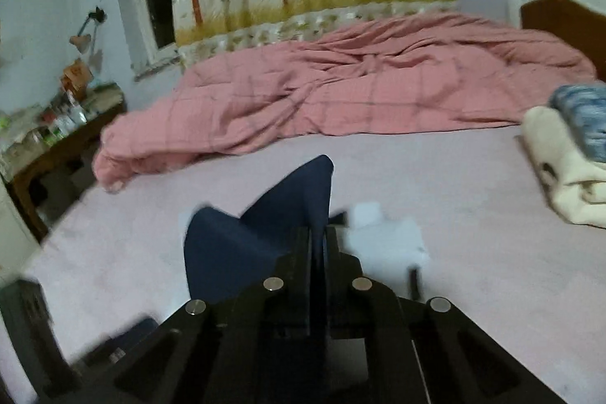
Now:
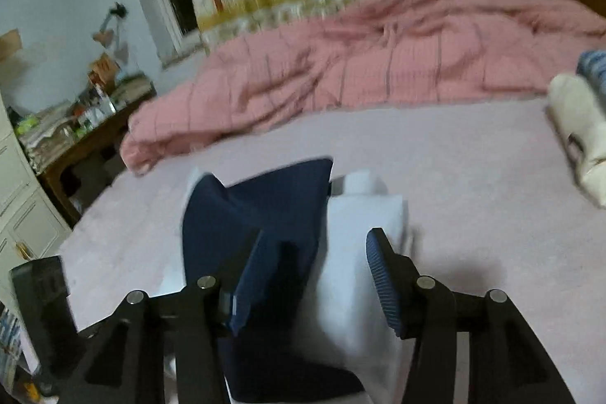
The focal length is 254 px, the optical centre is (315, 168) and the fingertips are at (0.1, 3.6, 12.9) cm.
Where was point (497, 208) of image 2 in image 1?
[479, 228]
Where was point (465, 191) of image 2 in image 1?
[449, 215]
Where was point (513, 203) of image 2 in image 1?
[493, 224]
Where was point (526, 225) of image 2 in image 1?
[506, 242]
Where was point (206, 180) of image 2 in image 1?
[206, 208]
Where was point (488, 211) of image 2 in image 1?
[471, 231]
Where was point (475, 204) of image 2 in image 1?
[458, 226]
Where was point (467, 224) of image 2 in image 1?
[454, 244]
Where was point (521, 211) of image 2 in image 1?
[501, 231]
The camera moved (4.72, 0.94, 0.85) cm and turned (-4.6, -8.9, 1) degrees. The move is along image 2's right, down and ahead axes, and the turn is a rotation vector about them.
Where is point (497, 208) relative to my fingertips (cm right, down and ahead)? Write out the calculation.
Same point in image 1: (479, 228)
Lens distortion: noticeable, but triangulation still works here
Corrected for the turn = (479, 228) rotated by (4.6, 8.9, -1) degrees = (539, 209)
Shift in x = 539 − 497 = 42 px
Pixels from centre = 539 − 315 = 224 px
Depth = (focal length × move right − pixels from centre × move ahead) ÷ shift = (254 × 4.72 − 224 × 0.85) ÷ 42 = (1198.88 − 190.4) ÷ 42 = 1008.48 ÷ 42 = 24.0 cm
Right of the camera ≈ 21.4 cm
Down from the camera ≈ 4.7 cm
From the fingertips = (right, down, depth) − fingertips = (21.4, 4.7, 24.0) − (0.1, 3.6, 12.9) = (21.3, 1.1, 11.1) cm
Between the fingers? no
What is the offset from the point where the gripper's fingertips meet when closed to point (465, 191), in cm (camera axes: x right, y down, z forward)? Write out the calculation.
Same point in image 1: (449, 215)
Lens distortion: noticeable, but triangulation still works here
Corrected for the turn = (449, 215) rotated by (4.6, 8.9, -1) degrees = (503, 195)
Shift in x = 503 − 465 = 38 px
Pixels from centre = 503 − 315 = 188 px
Depth = (focal length × move right − pixels from centre × move ahead) ÷ shift = (254 × 4.72 − 188 × 0.85) ÷ 38 = (1198.88 − 159.8) ÷ 38 = 1039.08 ÷ 38 = 27.3 cm
Right of the camera ≈ 18.5 cm
Down from the camera ≈ 2.9 cm
From the fingertips = (right, down, depth) − fingertips = (18.5, 2.9, 27.3) − (0.1, 3.6, 12.9) = (18.4, -0.7, 14.4) cm
Between the fingers? no
